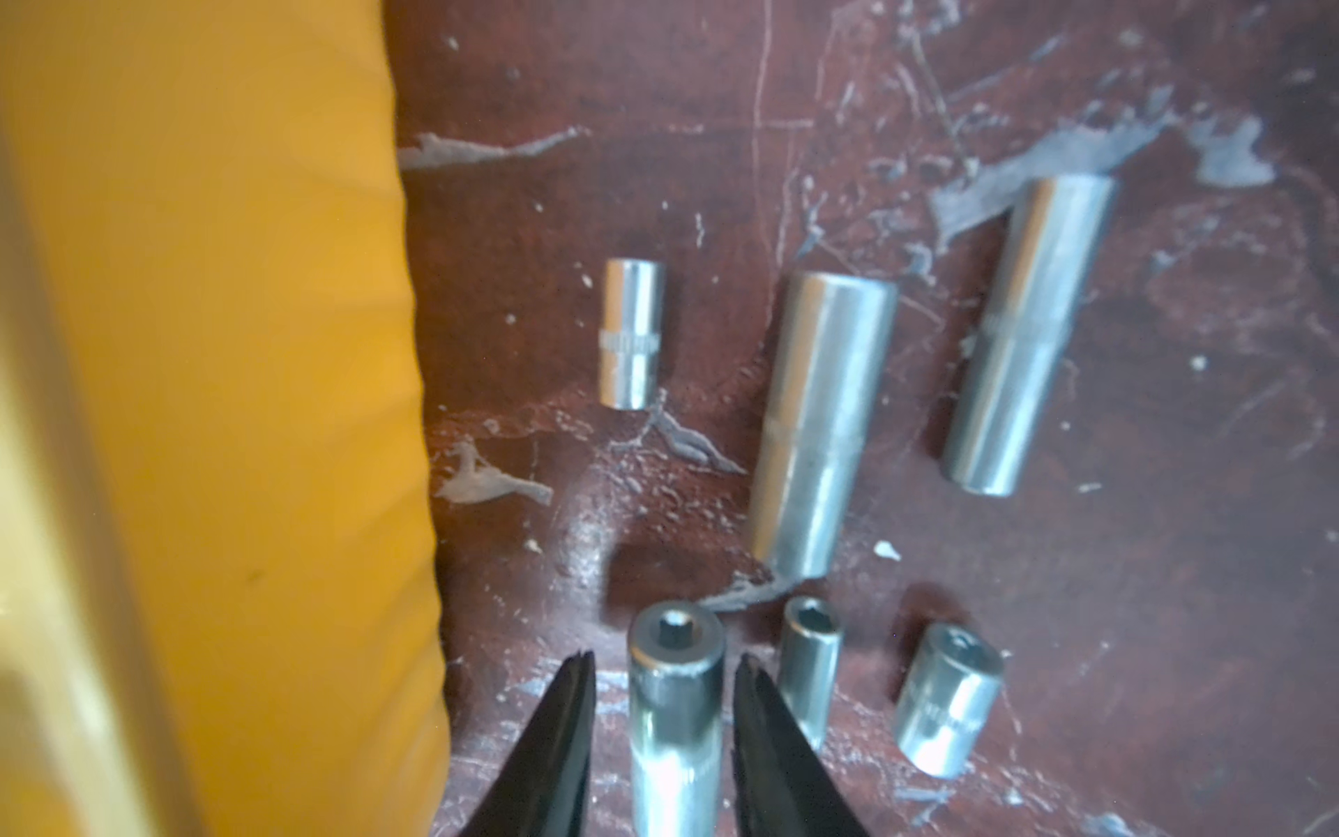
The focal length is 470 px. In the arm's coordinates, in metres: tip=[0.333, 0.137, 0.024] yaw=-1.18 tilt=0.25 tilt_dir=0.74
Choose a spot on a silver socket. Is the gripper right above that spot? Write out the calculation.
Silver socket: pixel (676, 637)
Going straight down, the gripper lands at: (661, 680)
Offset right in the image: about 0.002 m
Offset up in the image: about 0.008 m
Image right, in the arm's axes = (cos(yaw), sin(yaw)) = (cos(-1.18), sin(-1.18)) = (0.381, -0.925)
Image up, in the arm's axes = (-sin(yaw), cos(yaw)) = (0.925, 0.381)
Move = offset right * image right + offset up * image up = 0.002 * (0.381, -0.925) + 0.008 * (0.925, 0.381) = (0.008, 0.001) m
New position = tip + move = (0.333, 0.137) + (0.008, 0.001) = (0.341, 0.138) m
Length of the move = sqrt(0.008^2 + 0.001^2) = 0.008 m
Lined up (within 0.02 m)? 0.008 < 0.02, so yes
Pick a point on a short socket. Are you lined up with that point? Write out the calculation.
Short socket: pixel (634, 280)
Going straight down, the gripper lands at: (661, 680)
Offset right in the image: about -0.005 m
Offset up in the image: about 0.074 m
Image right, in the arm's axes = (cos(yaw), sin(yaw)) = (cos(-1.18), sin(-1.18)) = (0.381, -0.925)
Image up, in the arm's axes = (-sin(yaw), cos(yaw)) = (0.925, 0.381)
Move = offset right * image right + offset up * image up = -0.005 * (0.381, -0.925) + 0.074 * (0.925, 0.381) = (0.067, 0.033) m
New position = tip + move = (0.333, 0.137) + (0.067, 0.033) = (0.400, 0.170) m
Length of the move = sqrt(0.067^2 + 0.033^2) = 0.075 m
Lined up (within 0.02 m)? 0.075 >= 0.02, so no
